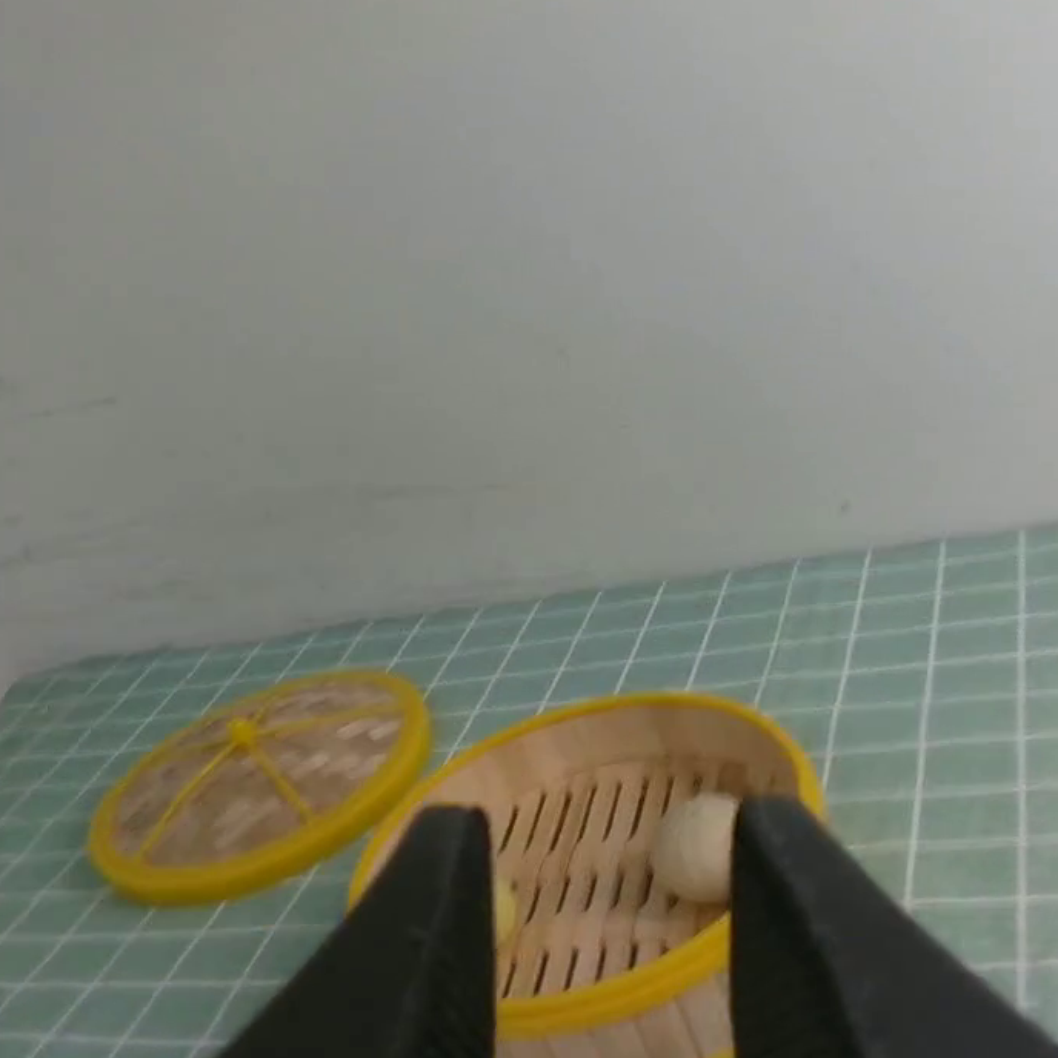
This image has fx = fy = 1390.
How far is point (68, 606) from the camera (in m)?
1.178
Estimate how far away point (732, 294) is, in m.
0.858
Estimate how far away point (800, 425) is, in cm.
90.2
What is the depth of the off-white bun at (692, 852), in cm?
63.2
